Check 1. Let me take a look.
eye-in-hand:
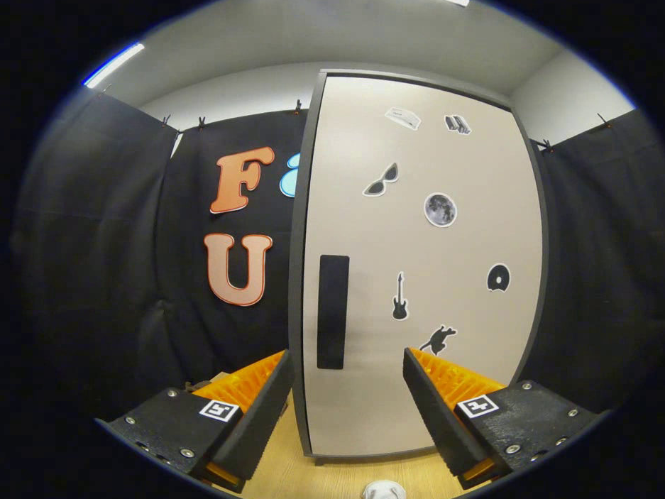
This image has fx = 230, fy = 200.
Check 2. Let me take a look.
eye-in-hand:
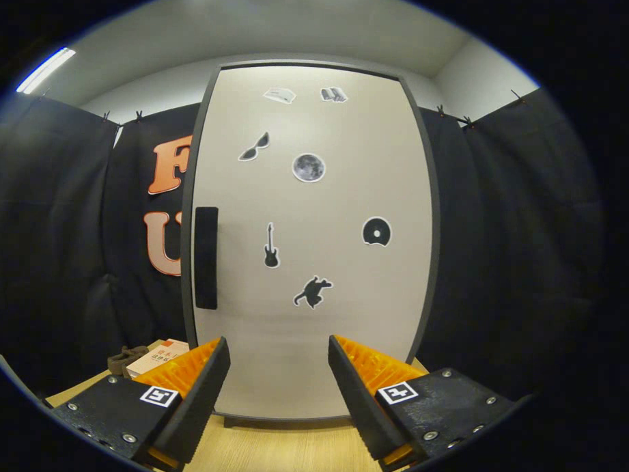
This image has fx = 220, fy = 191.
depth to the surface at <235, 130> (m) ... 0.348
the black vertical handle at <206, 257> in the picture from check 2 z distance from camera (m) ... 0.325
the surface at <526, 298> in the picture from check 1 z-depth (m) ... 0.255
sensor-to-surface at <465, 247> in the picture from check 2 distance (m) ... 0.961
